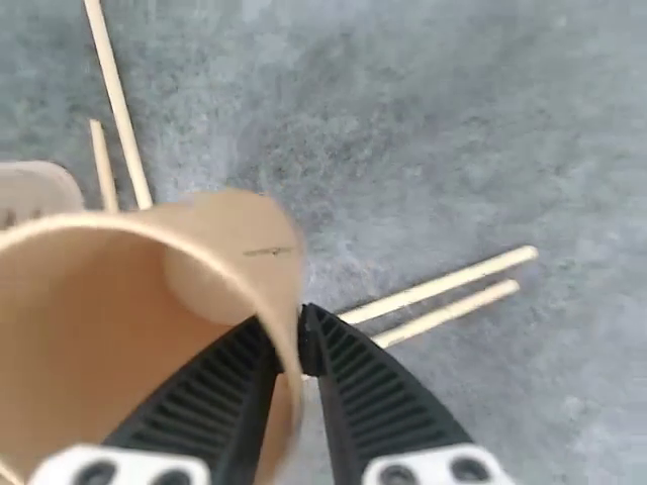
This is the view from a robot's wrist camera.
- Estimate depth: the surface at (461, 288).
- 21.2 centimeters or so.
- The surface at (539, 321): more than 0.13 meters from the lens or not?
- yes
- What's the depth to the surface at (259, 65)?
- Somewhere near 20.1 centimeters.
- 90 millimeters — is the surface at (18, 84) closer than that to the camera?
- no
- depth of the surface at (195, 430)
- 8.4 centimeters, roughly.
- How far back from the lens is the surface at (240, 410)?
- About 9.1 centimeters from the camera.
